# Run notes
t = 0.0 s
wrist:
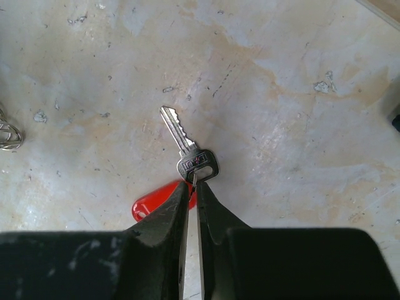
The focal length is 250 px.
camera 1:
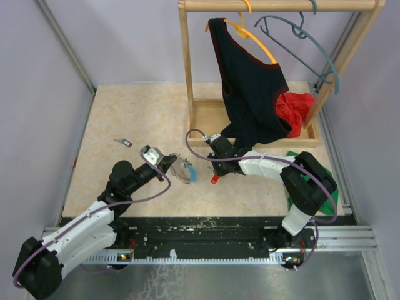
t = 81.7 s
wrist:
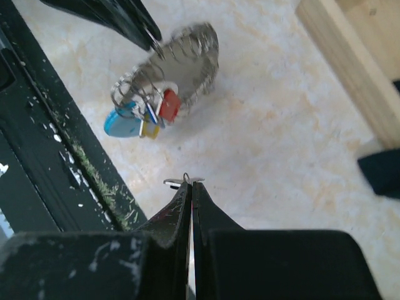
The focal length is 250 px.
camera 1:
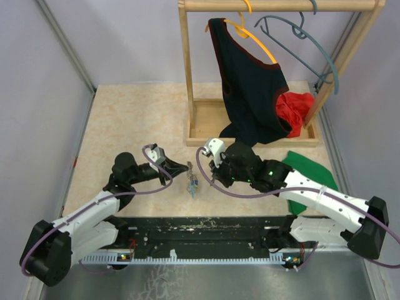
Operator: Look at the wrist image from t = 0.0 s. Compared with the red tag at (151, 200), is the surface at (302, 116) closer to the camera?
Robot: yes
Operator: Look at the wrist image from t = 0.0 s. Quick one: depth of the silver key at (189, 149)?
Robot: 15.1cm
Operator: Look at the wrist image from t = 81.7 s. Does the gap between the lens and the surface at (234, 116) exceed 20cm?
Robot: yes
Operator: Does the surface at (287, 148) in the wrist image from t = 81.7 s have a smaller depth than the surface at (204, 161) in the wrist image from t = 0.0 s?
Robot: no
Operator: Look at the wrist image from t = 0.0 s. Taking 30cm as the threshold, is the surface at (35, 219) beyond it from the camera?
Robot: no
